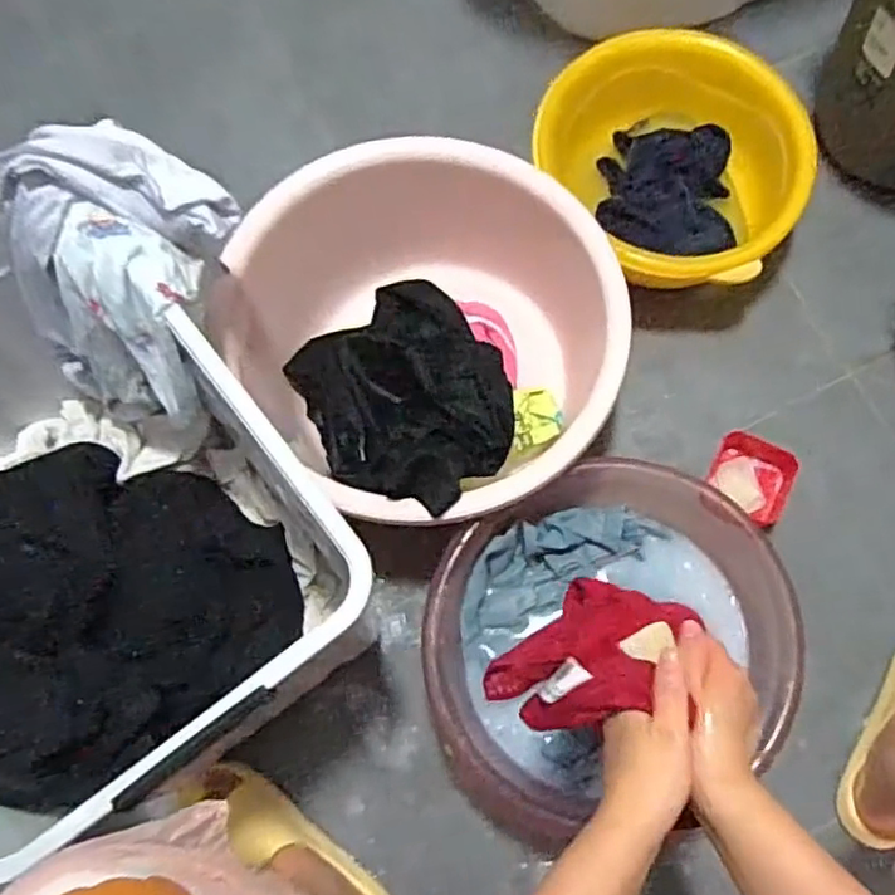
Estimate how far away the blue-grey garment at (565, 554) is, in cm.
76.8
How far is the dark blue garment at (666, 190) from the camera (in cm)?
91.3
